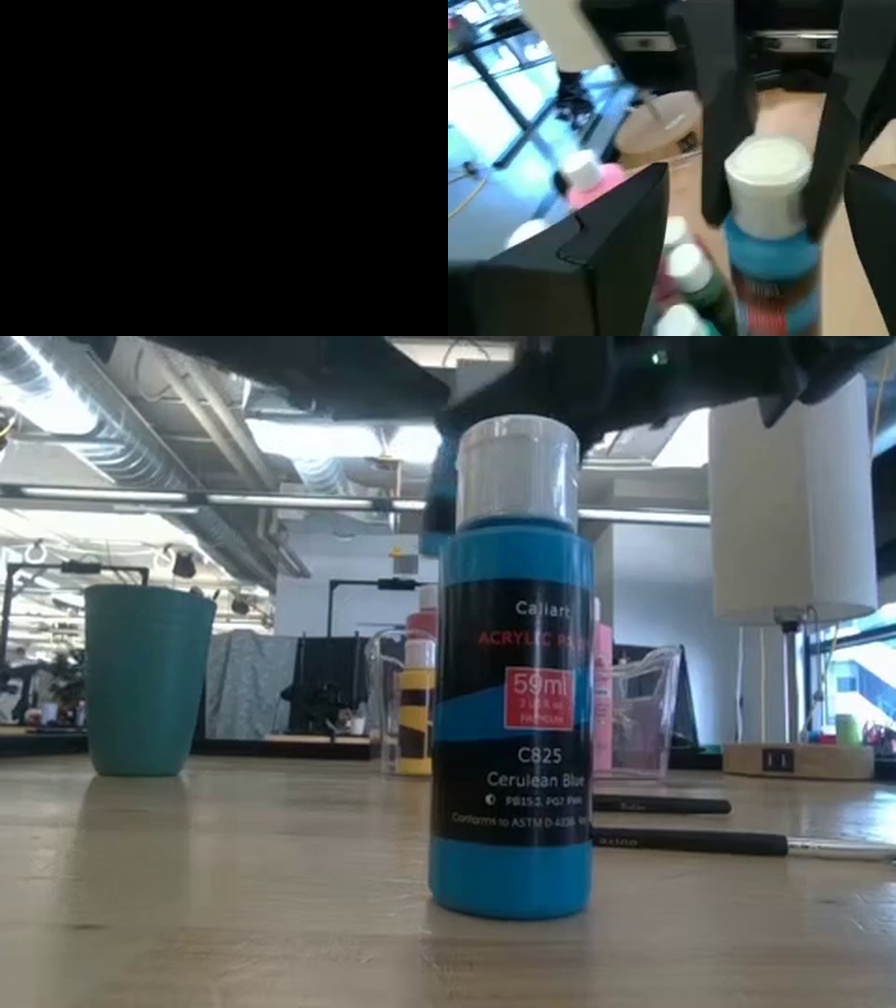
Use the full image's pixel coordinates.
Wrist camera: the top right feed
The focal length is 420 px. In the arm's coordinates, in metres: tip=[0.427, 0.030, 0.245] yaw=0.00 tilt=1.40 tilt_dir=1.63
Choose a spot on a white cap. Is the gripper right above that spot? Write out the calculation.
White cap: at (765, 196)
Going straight down, the gripper lands at: (777, 235)
Gap right in the image ≈ 0.000 m
Gap up in the image ≈ 0.004 m
Image right, in the arm's axes = (cos(yaw), sin(yaw)) = (cos(0.00), sin(0.00)) = (1.000, 0.000)
Image up, in the arm's axes = (-sin(yaw), cos(yaw)) = (0.000, 1.000)
Move = gap right × image right + gap up × image up = 0.000 × (1.000, 0.000) + 0.004 × (0.000, 1.000) = (0.000, 0.004) m
Target = tip + move = (0.427, 0.030) + (0.000, 0.004) = (0.427, 0.034) m
Length of the move = √(0.000² + 0.004²) = 0.004 m
Lined up (within 0.02 m)? 0.004 < 0.02, so yes
